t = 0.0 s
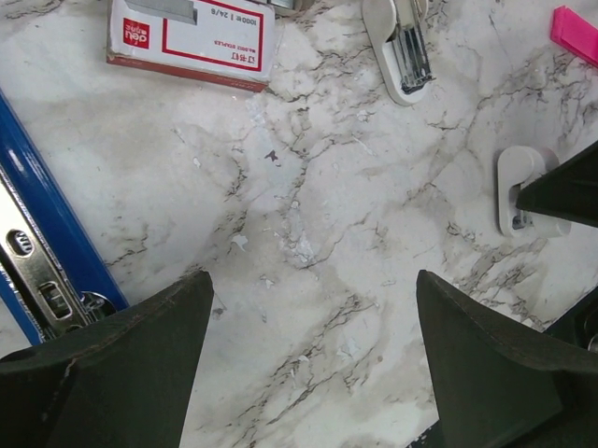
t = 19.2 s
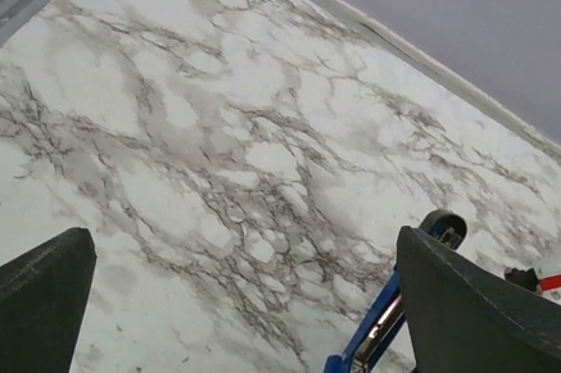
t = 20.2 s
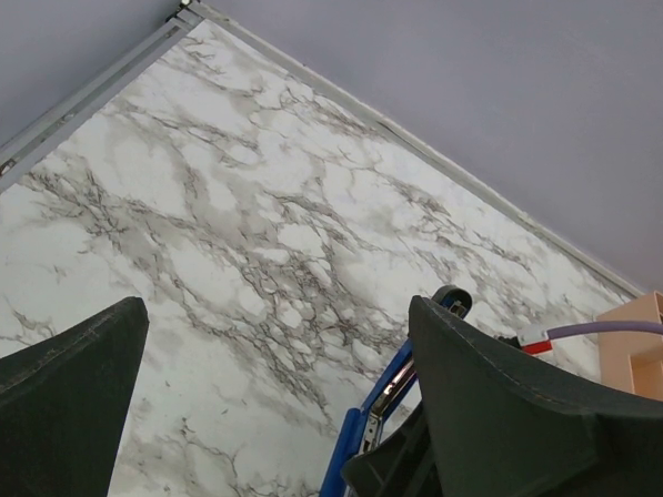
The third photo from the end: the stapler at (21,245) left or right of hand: left
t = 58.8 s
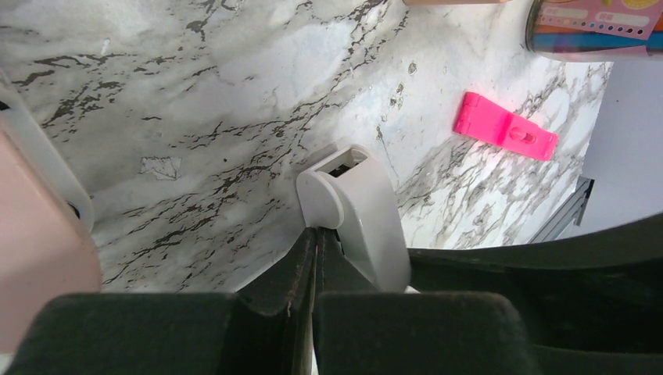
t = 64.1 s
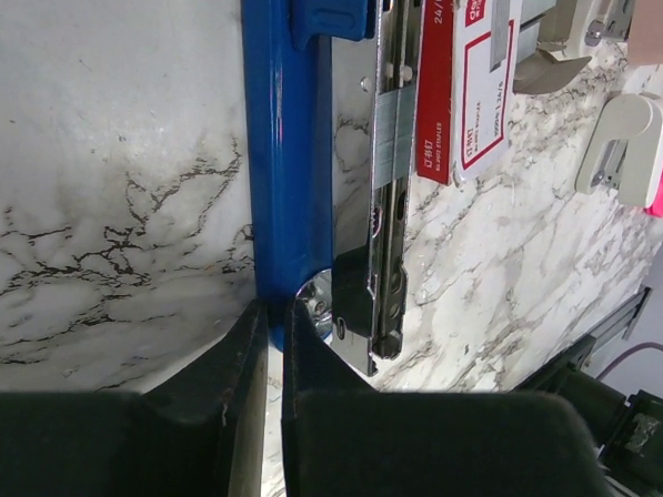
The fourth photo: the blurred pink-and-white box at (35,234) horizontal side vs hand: left
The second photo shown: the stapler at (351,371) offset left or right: right: 7.1 cm
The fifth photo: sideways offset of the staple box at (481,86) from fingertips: right: 6.7 cm
